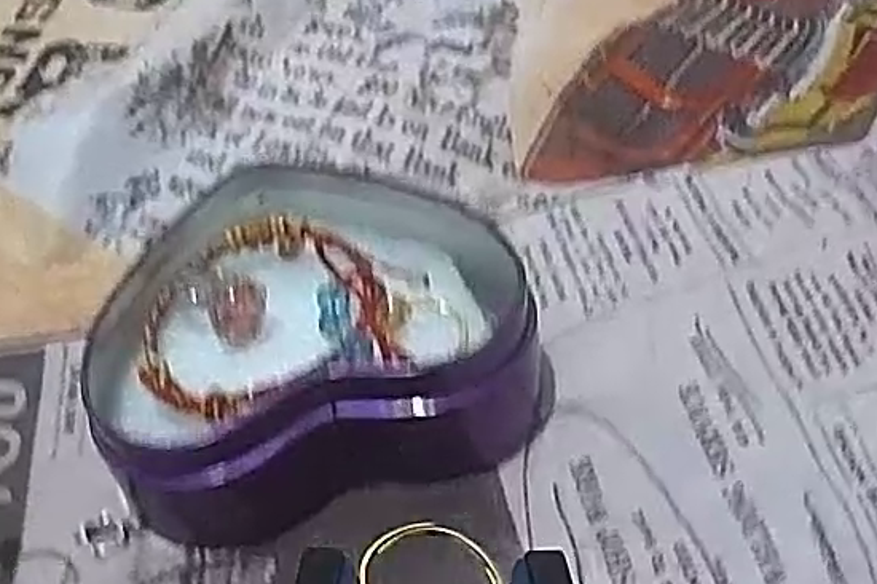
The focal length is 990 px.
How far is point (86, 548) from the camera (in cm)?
21.0
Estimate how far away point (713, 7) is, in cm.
33.7
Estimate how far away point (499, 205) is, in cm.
28.0
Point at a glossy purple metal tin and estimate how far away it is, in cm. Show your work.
Location: (329, 434)
Opposite edges: (85, 407), (522, 269)
Size in the image = √((522 - 85)² + (407 - 269)²) = 458 px
Actual size ≈ 9.8 cm
Depth = focal length × actual size / size in the image = 990 × 9.8 / 458 = 21.2 cm
